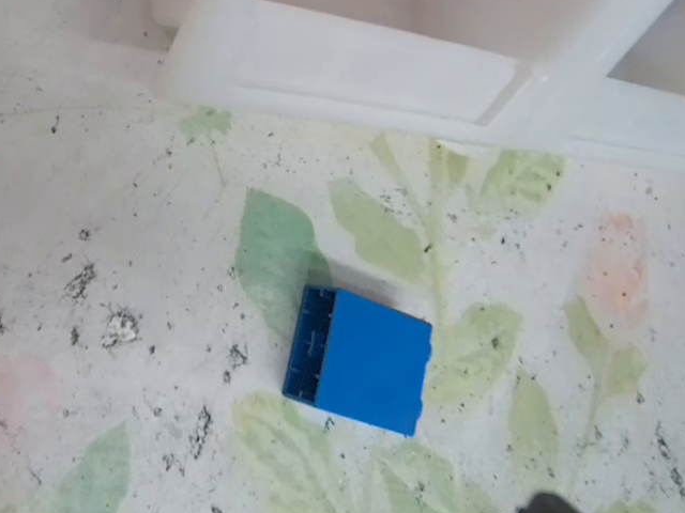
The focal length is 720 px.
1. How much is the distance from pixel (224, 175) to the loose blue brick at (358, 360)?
6.0 centimetres
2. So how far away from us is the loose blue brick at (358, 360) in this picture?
21.2 centimetres
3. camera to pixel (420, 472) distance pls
24.8 centimetres
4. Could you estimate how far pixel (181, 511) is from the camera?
19.3 centimetres
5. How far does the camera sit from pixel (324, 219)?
22.3 centimetres
